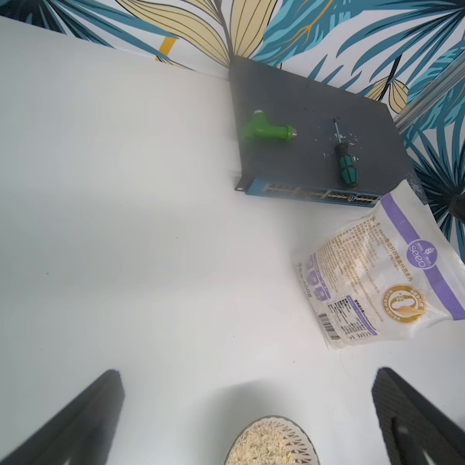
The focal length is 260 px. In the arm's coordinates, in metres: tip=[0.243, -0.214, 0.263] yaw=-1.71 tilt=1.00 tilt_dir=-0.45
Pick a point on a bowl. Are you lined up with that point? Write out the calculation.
Bowl: pixel (298, 443)
Spot straight below the gripper: (153, 372)
Error right in the picture ~ 0.157 m
Error up in the picture ~ -0.067 m
Picture right, in the arm's axes = (cos(yaw), sin(yaw)) = (cos(-1.71), sin(-1.71)) = (-0.139, -0.990)
Picture up, in the arm's axes = (-sin(yaw), cos(yaw)) = (0.990, -0.139)
Move = error right * picture right + error up * picture up = 0.157 * (-0.139, -0.990) + (-0.067) * (0.990, -0.139) = (-0.088, -0.146) m
Target = tip + move = (0.243, -0.214) + (-0.088, -0.146) = (0.155, -0.360) m
Distance to move = sqrt((-0.088)**2 + (-0.146)**2) = 0.170 m
Lined up (within 0.02 m)? 0.170 >= 0.02, so no
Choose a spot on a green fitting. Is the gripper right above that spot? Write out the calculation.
Green fitting: pixel (259, 128)
Spot straight below the gripper: (153, 372)
Error right in the picture ~ 0.114 m
Error up in the picture ~ 0.348 m
Picture right, in the arm's axes = (cos(yaw), sin(yaw)) = (cos(-1.71), sin(-1.71)) = (-0.139, -0.990)
Picture up, in the arm's axes = (-sin(yaw), cos(yaw)) = (0.990, -0.139)
Move = error right * picture right + error up * picture up = 0.114 * (-0.139, -0.990) + 0.348 * (0.990, -0.139) = (0.329, -0.161) m
Target = tip + move = (0.243, -0.214) + (0.329, -0.161) = (0.572, -0.375) m
Distance to move = sqrt(0.329**2 + (-0.161)**2) = 0.366 m
Lined up (within 0.02 m)? 0.366 >= 0.02, so no
